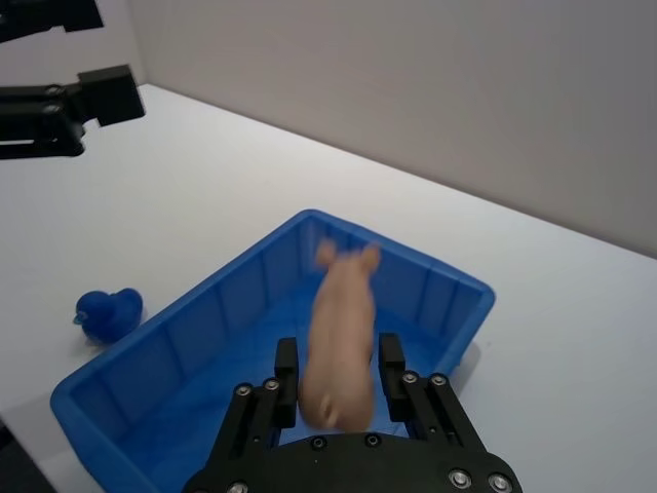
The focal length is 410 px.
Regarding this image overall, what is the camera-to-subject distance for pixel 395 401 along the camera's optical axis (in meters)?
0.143

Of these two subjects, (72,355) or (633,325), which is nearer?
(72,355)

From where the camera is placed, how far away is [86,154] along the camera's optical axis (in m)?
0.589

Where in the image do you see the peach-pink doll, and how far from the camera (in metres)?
(344, 329), 0.157 metres

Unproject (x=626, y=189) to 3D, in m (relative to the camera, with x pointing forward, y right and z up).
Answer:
(0.424, 0.318, 0.061)

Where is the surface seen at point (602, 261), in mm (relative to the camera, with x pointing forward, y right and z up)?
(427, 294, -15)

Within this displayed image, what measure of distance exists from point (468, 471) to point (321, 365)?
0.209 feet

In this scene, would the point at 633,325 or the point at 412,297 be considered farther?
the point at 633,325

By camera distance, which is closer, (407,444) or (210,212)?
(407,444)

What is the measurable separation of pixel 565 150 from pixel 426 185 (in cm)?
16.4

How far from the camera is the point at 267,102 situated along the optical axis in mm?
663

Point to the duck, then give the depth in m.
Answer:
[104,311], 0.318 m

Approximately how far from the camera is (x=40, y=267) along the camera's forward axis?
406 mm

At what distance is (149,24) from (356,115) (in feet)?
1.510

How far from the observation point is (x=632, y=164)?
41.0cm

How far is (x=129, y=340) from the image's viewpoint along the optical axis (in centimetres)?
25.1

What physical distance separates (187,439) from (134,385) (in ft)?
0.168

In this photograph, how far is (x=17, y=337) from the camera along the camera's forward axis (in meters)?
0.342

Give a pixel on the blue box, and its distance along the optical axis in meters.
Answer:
(402,256), 0.322 meters

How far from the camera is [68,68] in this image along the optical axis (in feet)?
2.319
